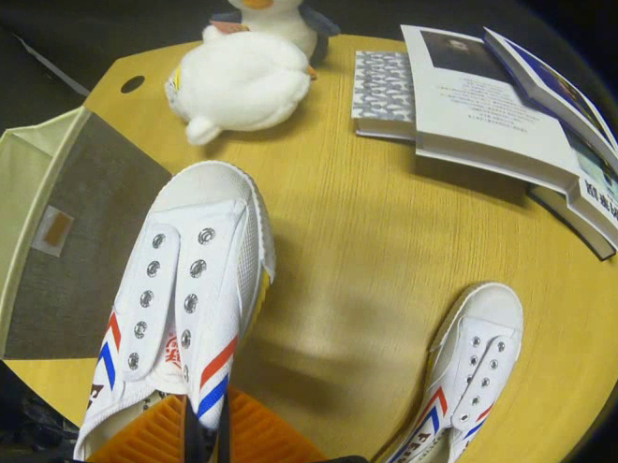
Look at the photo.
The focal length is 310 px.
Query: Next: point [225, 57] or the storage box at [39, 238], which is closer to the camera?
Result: storage box at [39, 238]
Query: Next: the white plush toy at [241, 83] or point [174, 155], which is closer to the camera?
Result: white plush toy at [241, 83]
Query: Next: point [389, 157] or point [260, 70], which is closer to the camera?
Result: point [260, 70]
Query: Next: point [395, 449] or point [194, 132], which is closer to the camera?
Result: point [395, 449]
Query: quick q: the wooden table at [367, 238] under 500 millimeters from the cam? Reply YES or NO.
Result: YES.
